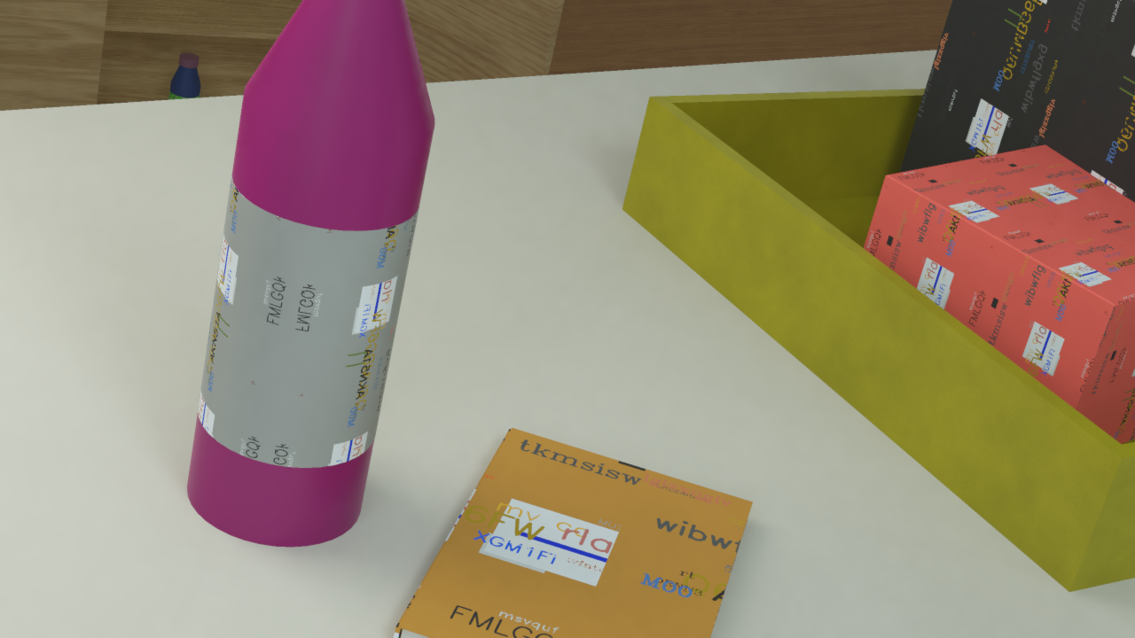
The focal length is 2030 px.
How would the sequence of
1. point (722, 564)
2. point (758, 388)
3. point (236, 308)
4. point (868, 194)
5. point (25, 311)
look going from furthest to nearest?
1. point (868, 194)
2. point (758, 388)
3. point (25, 311)
4. point (722, 564)
5. point (236, 308)

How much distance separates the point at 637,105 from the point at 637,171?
190 mm

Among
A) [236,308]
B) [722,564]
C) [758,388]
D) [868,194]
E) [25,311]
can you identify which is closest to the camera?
[236,308]

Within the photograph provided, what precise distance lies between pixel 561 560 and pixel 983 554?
224 millimetres

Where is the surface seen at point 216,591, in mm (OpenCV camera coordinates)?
(-141, 110, 816)

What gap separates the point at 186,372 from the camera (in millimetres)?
961

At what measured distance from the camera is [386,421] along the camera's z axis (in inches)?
37.79

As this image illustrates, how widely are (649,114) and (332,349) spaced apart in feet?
1.44

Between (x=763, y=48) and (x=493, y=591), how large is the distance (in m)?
3.49

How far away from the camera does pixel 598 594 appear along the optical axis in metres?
0.85

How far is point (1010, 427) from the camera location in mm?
975

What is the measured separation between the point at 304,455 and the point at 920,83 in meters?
0.86

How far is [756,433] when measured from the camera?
1024mm

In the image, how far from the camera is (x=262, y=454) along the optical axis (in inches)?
32.73

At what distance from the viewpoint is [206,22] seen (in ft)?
10.04

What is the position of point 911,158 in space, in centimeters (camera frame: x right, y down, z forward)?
(21.9, -10.3, 129.2)

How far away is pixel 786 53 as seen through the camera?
13.899 feet

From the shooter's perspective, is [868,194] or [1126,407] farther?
[868,194]

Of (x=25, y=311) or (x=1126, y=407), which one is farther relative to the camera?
(x=1126, y=407)

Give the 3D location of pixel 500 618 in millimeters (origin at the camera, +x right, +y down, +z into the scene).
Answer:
(-27, 121, 822)

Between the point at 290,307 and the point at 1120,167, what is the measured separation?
55.0 cm

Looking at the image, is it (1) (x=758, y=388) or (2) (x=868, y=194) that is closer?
(1) (x=758, y=388)

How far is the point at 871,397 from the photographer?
105.8 cm
